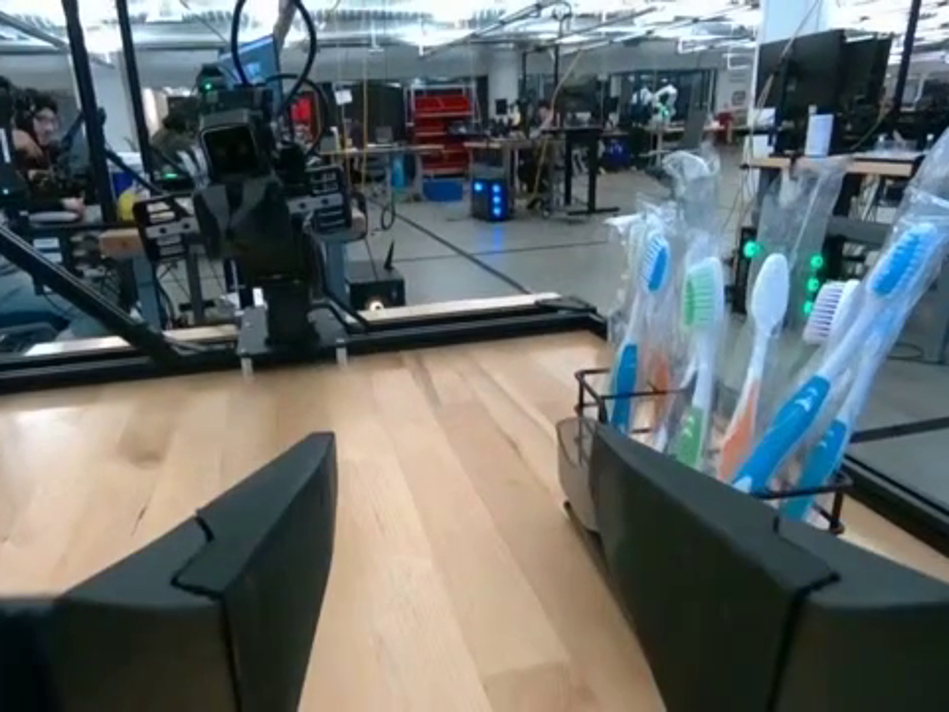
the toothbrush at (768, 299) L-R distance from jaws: Right by 0.141 m.
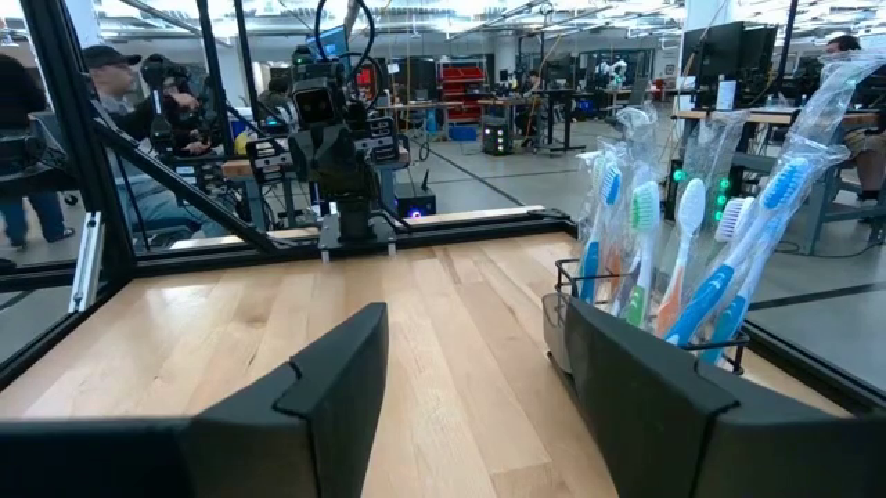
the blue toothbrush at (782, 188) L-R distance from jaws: Right by 0.172 m.
